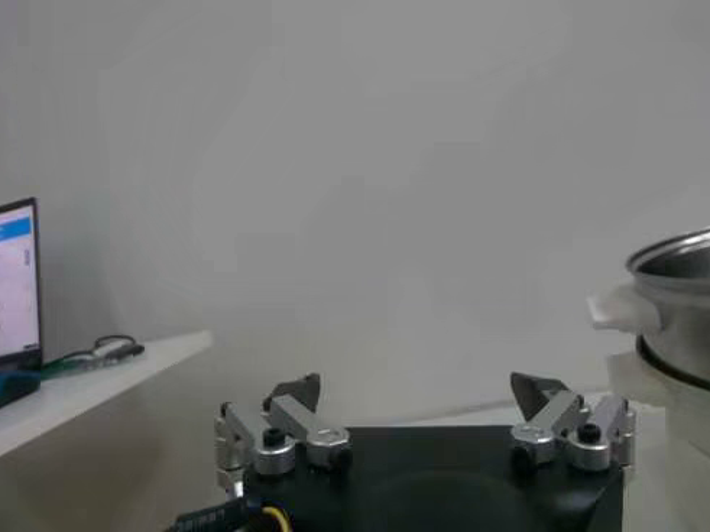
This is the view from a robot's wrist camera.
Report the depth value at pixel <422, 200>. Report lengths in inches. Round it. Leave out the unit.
27
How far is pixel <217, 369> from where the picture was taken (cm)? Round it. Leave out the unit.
79
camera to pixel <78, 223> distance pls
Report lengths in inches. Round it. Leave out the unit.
32
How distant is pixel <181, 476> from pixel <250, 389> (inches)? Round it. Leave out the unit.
8
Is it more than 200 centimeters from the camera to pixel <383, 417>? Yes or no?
No
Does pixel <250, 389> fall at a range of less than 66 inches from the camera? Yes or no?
Yes
